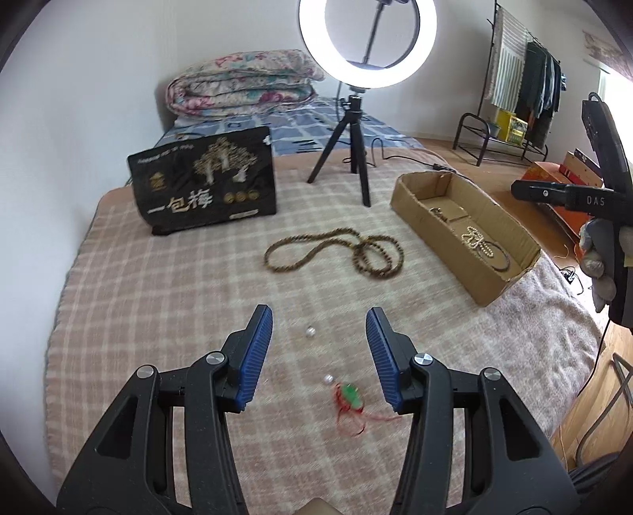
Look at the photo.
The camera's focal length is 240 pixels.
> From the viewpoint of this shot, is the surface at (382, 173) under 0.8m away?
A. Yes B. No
A
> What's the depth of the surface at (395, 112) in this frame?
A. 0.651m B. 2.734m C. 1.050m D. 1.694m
D
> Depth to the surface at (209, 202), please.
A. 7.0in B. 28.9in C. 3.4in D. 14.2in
D
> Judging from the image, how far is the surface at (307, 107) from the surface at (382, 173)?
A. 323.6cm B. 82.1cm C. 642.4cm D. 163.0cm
B
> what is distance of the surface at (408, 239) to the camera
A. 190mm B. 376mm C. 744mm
B
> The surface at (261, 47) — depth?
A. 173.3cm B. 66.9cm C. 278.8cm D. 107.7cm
D
